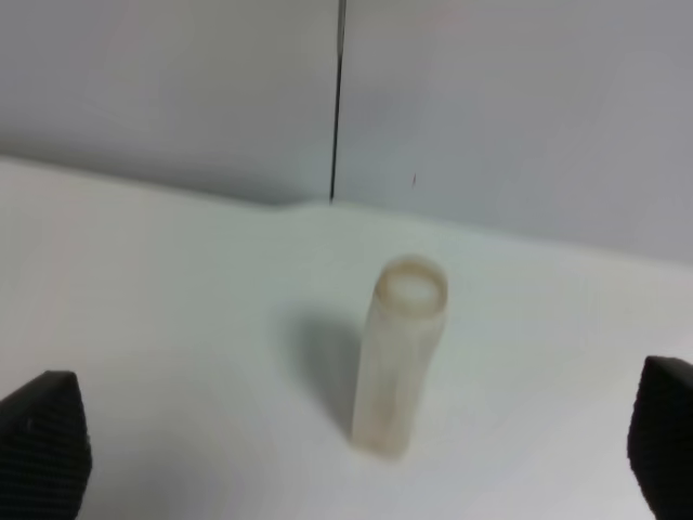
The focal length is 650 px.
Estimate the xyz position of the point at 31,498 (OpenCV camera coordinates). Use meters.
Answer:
(-0.046, 0.035, 0.097)

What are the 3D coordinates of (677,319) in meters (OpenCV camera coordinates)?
(0.292, 0.048, 0.579)

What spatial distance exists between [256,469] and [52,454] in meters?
0.36

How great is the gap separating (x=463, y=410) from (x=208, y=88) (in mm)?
376

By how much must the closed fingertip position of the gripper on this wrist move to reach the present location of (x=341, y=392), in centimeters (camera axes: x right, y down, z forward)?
(-0.7, 6.6, 37.3)

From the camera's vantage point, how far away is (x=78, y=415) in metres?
0.11

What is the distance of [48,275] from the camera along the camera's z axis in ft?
1.81

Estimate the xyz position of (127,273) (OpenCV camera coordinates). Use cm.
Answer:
(-18.6, 0.8, 56.1)

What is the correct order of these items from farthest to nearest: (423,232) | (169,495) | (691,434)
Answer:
(423,232), (169,495), (691,434)

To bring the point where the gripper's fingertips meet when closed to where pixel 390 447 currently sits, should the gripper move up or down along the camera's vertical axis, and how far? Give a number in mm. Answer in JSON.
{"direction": "down", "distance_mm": 98}

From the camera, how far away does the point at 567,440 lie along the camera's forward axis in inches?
18.92

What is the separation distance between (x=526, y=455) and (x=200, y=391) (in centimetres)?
24.0

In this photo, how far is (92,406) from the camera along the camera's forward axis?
46.8 centimetres

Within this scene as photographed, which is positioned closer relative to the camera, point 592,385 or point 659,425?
point 659,425

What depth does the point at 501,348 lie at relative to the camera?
53.7 cm

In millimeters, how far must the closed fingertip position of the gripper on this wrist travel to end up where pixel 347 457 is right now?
352

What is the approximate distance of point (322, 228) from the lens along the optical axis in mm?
628

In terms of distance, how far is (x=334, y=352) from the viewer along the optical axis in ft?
1.70

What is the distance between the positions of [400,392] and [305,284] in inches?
7.51

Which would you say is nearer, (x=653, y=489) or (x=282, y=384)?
(x=653, y=489)

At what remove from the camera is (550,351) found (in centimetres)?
53.9

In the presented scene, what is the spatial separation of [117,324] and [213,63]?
0.828 feet

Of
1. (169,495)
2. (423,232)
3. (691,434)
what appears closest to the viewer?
(691,434)

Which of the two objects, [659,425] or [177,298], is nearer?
[659,425]

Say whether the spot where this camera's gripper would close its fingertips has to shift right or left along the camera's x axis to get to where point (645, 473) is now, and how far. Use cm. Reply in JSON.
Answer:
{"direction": "right", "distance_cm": 5.0}

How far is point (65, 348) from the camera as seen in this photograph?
1.646 ft

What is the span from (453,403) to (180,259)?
0.27m
